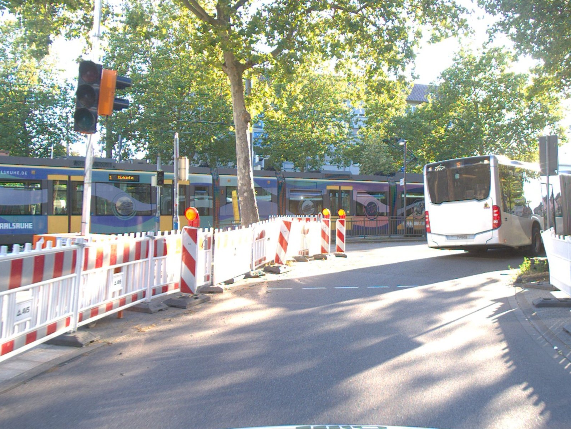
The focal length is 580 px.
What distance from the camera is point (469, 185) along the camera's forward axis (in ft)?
56.8

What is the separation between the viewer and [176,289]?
940 centimetres

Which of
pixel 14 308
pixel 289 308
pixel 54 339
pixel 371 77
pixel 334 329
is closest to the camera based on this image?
pixel 14 308

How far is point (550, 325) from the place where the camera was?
792 cm

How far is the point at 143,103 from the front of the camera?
142 ft

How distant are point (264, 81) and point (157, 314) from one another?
9.60m

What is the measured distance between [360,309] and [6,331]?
5.40 m

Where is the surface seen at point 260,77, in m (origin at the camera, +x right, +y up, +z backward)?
(-0.71, 3.75, -16.61)

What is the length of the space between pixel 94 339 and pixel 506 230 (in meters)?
13.9

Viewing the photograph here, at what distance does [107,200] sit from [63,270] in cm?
1773

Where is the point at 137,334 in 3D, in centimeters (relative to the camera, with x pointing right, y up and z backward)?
(-179, -138, -709)

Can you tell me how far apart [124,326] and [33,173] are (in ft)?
52.3

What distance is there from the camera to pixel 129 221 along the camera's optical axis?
23.5 metres

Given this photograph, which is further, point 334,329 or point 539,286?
point 539,286

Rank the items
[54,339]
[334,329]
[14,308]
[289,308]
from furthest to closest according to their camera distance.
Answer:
[289,308]
[334,329]
[54,339]
[14,308]

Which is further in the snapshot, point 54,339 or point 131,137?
point 131,137

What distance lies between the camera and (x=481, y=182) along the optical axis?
17048 millimetres

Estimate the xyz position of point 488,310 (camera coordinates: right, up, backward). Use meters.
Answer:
(3.28, -1.47, -9.19)

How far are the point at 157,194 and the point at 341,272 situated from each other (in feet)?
34.9

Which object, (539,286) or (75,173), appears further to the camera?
(75,173)

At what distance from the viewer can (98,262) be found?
692 centimetres

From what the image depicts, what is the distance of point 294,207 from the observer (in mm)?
27724

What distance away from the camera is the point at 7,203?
20712 mm
